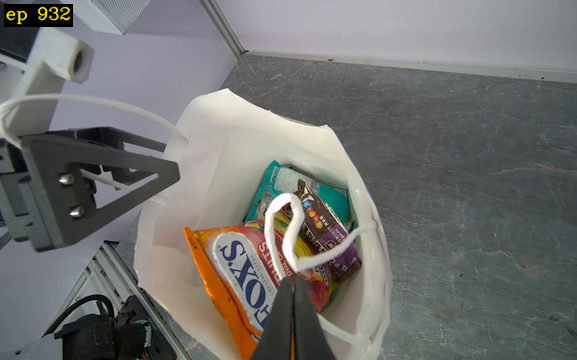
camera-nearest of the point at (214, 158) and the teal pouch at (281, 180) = the point at (214, 158)
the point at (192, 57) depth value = 62.5 centimeters
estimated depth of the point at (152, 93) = 57.0 centimeters
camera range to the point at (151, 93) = 56.9 centimeters
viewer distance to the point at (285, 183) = 28.7 centimeters
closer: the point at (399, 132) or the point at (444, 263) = the point at (444, 263)
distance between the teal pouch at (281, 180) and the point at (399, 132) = 27.3 centimeters
